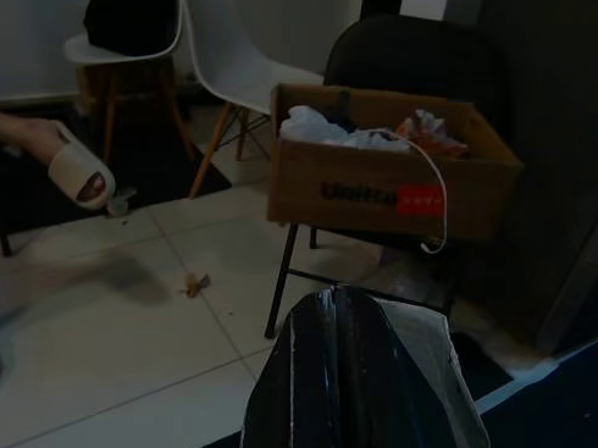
**Question:** Report the point-to-point distance between the spot at pixel (577,264) and the spot at pixel (349,162).
A) 33 centimeters B) 59 centimeters C) 105 centimeters D) 19 centimeters
**Answer:** B)

**Question:** How far is it from the spot at pixel (10,143) over to the spot at pixel (25,361)?
A) 96 centimeters B) 48 centimeters C) 194 centimeters D) 393 centimeters
**Answer:** B)

**Question:** distance from camera to the spot at pixel (430,140)?
A) 59 centimeters B) 95 centimeters
**Answer:** B)

**Question:** dist the spot at pixel (431,11) to the spot at pixel (570,352)?
A) 59 centimeters B) 90 centimeters C) 38 centimeters D) 139 centimeters
**Answer:** B)

**Question:** how far away is the spot at pixel (577,264) from the camera in this shot
A) 108 centimeters B) 52 centimeters
**Answer:** A)

**Question:** Now determine: the spot at pixel (570,352) or the spot at pixel (10,143), which is farther from the camera?
A) the spot at pixel (570,352) B) the spot at pixel (10,143)
**Answer:** A)

**Question:** Tell me which of the spot at pixel (25,361) and the spot at pixel (349,162) sits nearer to the lens.
A) the spot at pixel (25,361) B) the spot at pixel (349,162)
**Answer:** B)

**Question:** depth from camera for the spot at pixel (431,11)
A) 115 centimeters B) 25 centimeters C) 54 centimeters
**Answer:** A)

